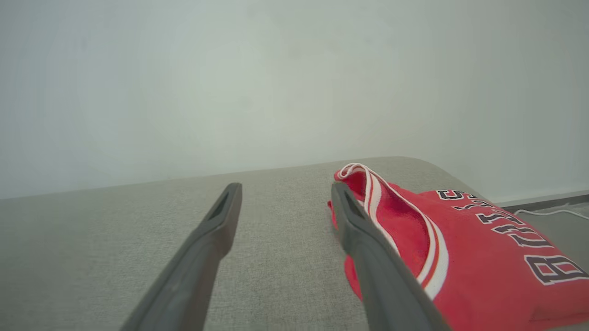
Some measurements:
(1) Which is nearest the camera out of pixel (x=107, y=153) and pixel (x=251, y=216)? Answer in JSON.
Solution: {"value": "pixel (x=251, y=216)"}
(2) Work out how far pixel (x=297, y=76) is from the camera's viewpoint. Report lengths in cm. Answer in JSON.
Solution: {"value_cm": 45.9}
(3) Report the depth value at pixel (x=484, y=258). Report lengths in cm. Answer in JSON.
Solution: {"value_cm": 16.8}
(4) Need depth of pixel (x=306, y=34) from the camera. Report lengths in cm. Answer in JSON.
Solution: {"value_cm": 42.8}
(5) How much distance separates the camera from pixel (x=282, y=71)? Report lengths in cm. Answer in JSON.
Solution: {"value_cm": 45.3}
